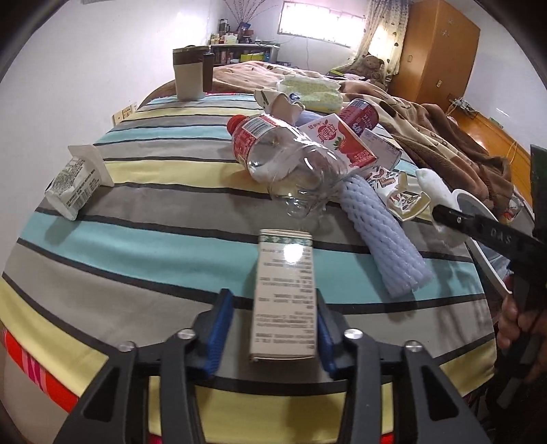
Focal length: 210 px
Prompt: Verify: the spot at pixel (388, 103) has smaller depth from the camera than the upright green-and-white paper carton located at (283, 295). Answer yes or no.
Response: No.

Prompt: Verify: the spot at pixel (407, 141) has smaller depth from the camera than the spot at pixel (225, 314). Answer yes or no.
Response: No.

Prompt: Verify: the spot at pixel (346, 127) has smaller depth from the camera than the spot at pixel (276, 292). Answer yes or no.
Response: No.

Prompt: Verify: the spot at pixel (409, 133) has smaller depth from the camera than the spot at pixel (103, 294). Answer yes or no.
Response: No.

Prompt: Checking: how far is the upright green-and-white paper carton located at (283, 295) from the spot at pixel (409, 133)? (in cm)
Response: Roughly 84.6 cm.

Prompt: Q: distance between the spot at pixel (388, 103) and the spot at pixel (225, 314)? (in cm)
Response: Roughly 108.1 cm.

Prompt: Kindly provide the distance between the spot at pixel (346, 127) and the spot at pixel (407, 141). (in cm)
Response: Roughly 48.2 cm.

